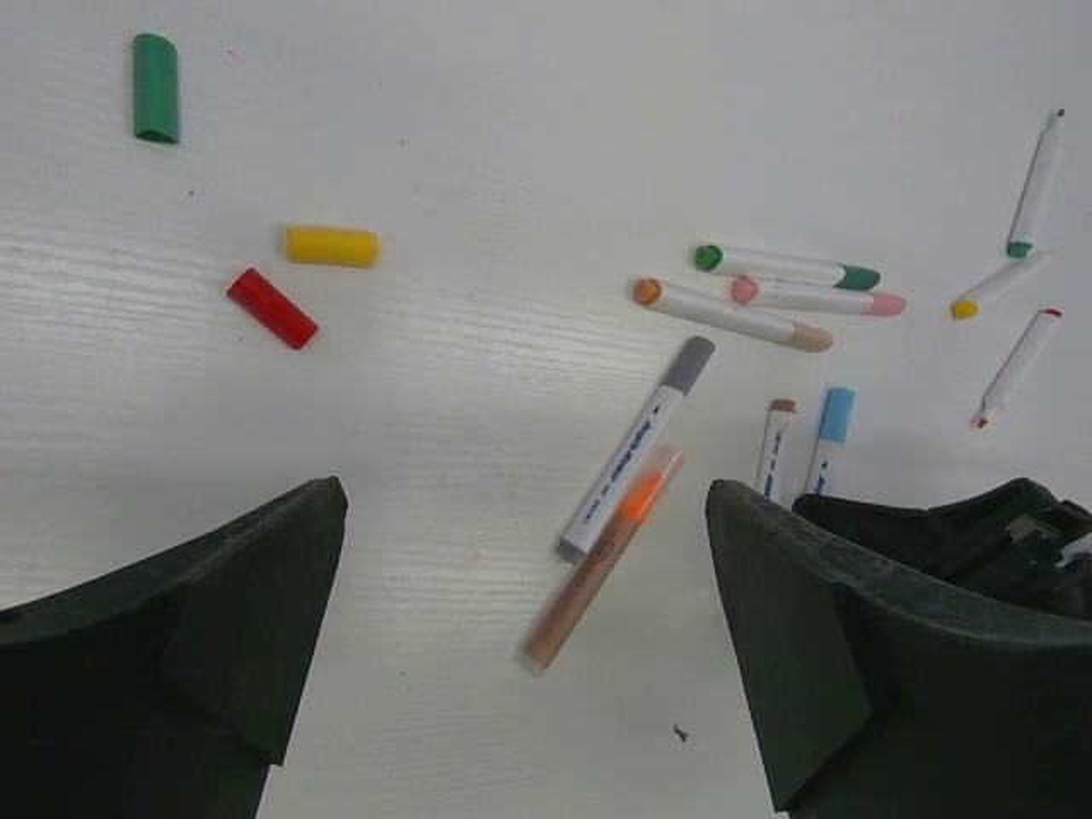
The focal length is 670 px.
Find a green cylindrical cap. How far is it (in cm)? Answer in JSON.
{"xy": [154, 52], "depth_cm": 20.8}
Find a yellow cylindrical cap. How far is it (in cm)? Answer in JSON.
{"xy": [313, 246], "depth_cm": 23.2}
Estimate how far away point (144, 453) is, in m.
0.219
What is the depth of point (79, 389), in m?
0.210
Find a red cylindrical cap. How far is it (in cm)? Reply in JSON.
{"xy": [251, 290], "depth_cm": 22.4}
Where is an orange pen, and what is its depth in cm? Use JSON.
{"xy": [570, 604], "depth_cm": 29.2}
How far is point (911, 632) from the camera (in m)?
0.067
